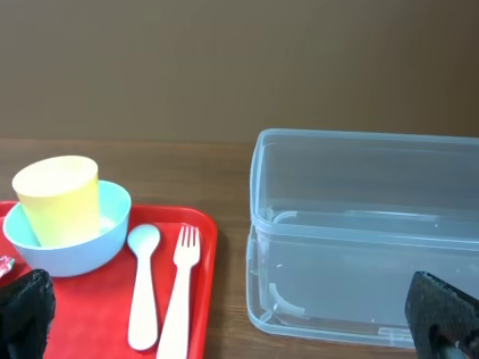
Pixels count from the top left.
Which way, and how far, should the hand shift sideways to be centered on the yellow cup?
16.7 centimeters to the left

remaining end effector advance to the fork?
21.7 centimeters

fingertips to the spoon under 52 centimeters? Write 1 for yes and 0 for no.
1

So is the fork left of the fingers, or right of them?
left

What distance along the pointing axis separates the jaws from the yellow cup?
23.1 centimeters

